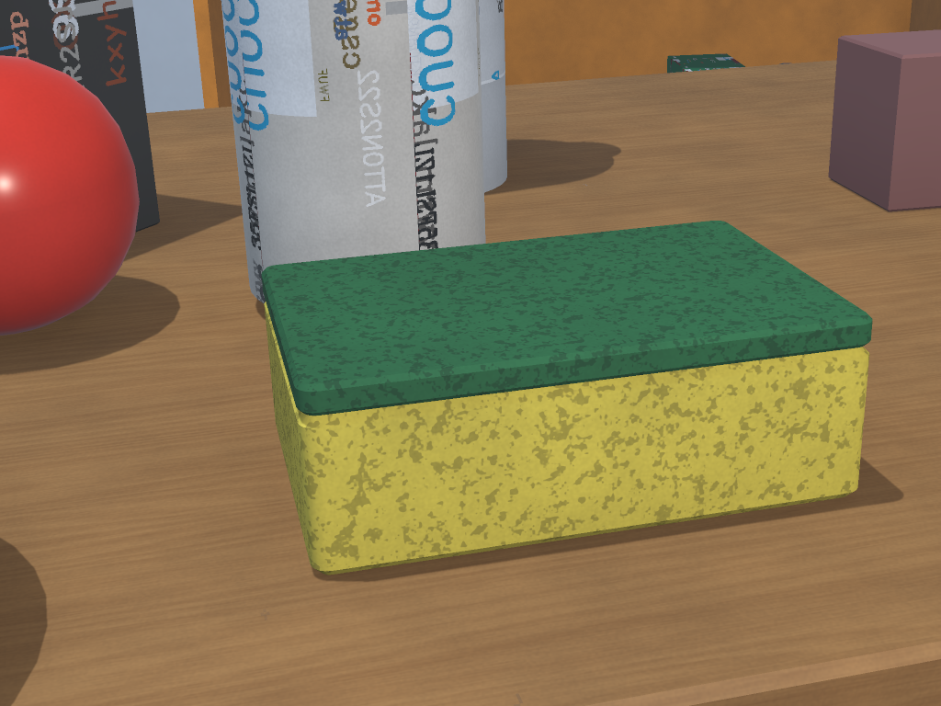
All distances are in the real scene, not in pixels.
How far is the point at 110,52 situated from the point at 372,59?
14.2 cm

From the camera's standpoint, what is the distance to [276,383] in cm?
27.8

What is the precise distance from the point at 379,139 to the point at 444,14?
0.035 meters

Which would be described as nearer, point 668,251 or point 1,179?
point 668,251

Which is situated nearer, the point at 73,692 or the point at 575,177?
the point at 73,692

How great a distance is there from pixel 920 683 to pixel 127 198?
236 millimetres

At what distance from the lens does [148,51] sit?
312.5 centimetres

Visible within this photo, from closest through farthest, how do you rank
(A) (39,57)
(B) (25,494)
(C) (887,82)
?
1. (B) (25,494)
2. (A) (39,57)
3. (C) (887,82)

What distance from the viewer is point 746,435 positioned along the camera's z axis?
0.248 metres

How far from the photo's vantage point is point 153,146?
57.8cm

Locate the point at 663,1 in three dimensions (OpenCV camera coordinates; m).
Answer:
(0.229, -0.417, 1.554)

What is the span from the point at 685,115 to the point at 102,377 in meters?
0.353

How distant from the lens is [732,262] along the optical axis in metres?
0.279

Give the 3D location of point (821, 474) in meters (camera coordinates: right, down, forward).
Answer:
(0.068, 0.024, 0.255)

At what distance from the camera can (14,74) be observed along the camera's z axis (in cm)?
33.6

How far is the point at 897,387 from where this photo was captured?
310mm

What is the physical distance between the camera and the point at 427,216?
34.5 cm
